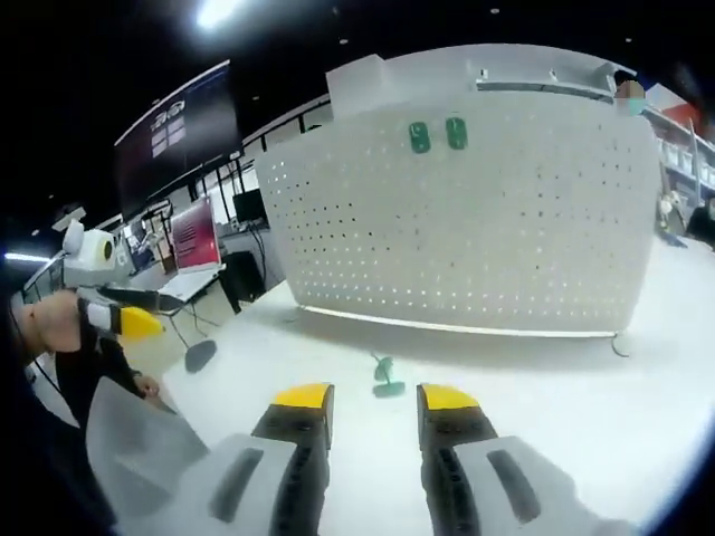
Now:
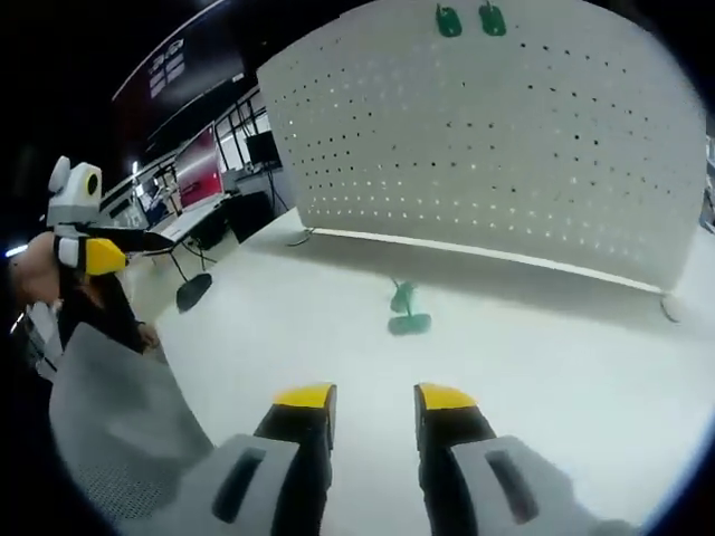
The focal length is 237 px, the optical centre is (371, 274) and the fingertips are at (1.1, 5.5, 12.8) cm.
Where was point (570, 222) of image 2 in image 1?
[530, 294]
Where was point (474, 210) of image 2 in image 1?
[443, 294]
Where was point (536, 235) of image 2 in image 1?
[500, 308]
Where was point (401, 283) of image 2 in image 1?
[381, 358]
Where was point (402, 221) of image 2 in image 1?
[381, 303]
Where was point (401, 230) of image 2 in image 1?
[381, 311]
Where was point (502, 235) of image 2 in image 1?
[468, 311]
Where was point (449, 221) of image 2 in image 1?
[422, 302]
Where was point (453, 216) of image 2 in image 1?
[424, 299]
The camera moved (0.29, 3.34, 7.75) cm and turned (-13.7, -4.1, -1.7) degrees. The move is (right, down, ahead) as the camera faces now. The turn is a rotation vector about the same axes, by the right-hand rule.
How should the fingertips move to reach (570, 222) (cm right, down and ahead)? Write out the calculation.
Same point in image 1: (530, 294)
Lens distortion: too large to triangulate
Depth by eye ≈ 20.6 cm
Right of the camera ≈ 24.1 cm
Down from the camera ≈ -6.3 cm
From the fingertips = (right, down, depth) - fingertips = (24.1, -6.3, 20.6) - (1.1, 5.5, 12.8) = (23.0, -11.8, 7.8) cm
Would closing now pinch that exact spot? no
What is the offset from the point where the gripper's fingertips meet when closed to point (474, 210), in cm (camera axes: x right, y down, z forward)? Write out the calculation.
Same point in image 1: (443, 294)
Lens distortion: too large to triangulate
Depth by eye ≈ 27.5 cm
Right of the camera ≈ 13.1 cm
Down from the camera ≈ -8.2 cm
From the fingertips = (right, down, depth) - fingertips = (13.1, -8.2, 27.5) - (1.1, 5.5, 12.8) = (12.0, -13.7, 14.7) cm
Would closing now pinch that exact spot? no
